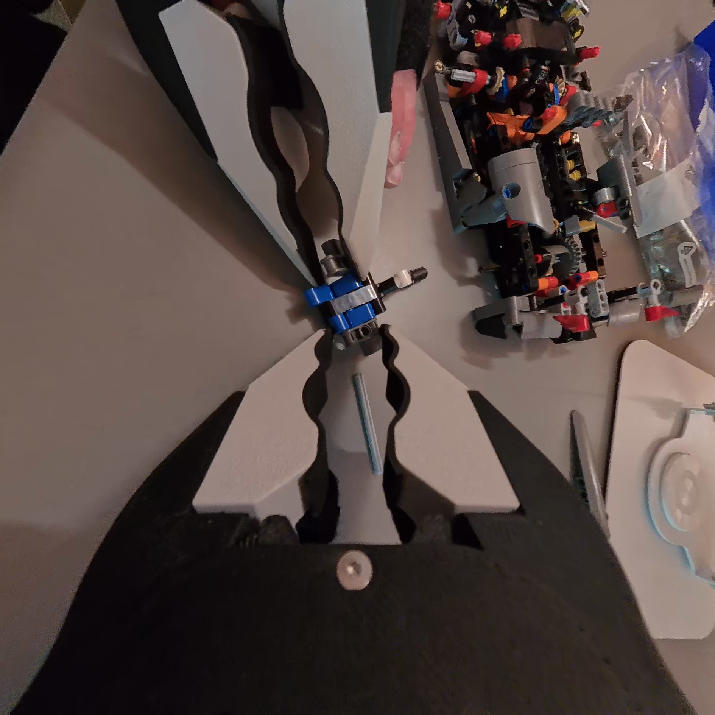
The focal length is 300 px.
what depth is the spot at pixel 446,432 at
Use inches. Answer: 3.1 in
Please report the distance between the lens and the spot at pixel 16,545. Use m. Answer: 0.114 m
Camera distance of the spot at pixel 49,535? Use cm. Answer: 11.8 cm
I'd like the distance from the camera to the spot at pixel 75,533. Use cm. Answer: 12.0 cm
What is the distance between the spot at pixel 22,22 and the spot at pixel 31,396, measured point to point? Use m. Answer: 0.341 m
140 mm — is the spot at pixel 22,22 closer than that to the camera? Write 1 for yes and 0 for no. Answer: 0
